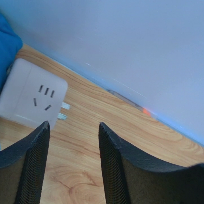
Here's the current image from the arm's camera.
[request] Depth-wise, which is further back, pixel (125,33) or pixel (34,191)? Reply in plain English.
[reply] Pixel (125,33) sits farther back.
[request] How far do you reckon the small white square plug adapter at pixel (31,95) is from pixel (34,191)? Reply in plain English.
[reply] That's roughly 11.5 cm.
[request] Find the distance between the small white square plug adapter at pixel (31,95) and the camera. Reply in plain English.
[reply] Close to 18.6 cm.
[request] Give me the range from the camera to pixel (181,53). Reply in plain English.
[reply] Close to 18.2 cm.
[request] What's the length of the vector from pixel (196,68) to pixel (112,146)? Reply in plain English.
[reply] My estimate is 14.4 cm.
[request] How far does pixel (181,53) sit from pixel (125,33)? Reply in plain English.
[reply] It's about 5.5 cm.
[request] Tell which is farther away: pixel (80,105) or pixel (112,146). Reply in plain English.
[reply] Pixel (80,105) is the more distant one.
